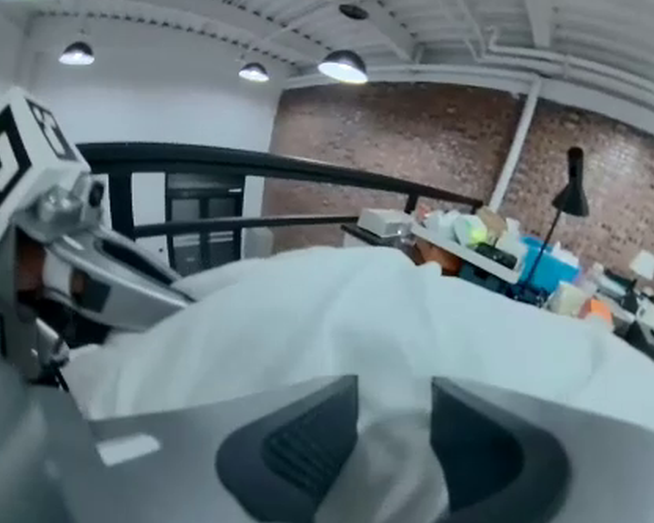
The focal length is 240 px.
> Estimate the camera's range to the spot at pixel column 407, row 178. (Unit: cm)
306.2 cm
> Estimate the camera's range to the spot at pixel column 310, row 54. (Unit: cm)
355.5 cm
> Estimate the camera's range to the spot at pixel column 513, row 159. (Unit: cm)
185.4 cm
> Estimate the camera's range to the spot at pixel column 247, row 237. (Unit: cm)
666.2 cm
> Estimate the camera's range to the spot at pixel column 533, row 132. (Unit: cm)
171.5 cm
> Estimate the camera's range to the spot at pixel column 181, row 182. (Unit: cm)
522.6 cm
